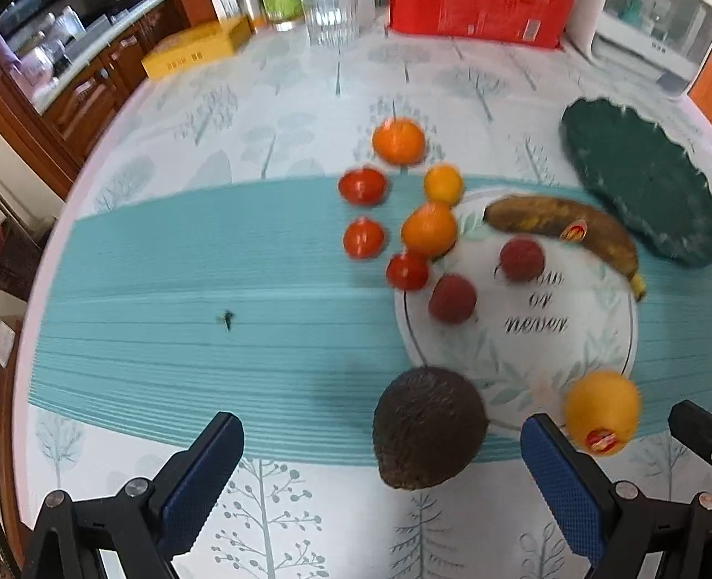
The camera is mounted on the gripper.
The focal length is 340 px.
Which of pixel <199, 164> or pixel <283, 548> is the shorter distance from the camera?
Pixel <283, 548>.
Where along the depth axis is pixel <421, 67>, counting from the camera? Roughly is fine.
14 in.
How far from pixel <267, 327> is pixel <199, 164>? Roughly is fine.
8 in.
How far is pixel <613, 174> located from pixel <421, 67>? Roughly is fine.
10 in.
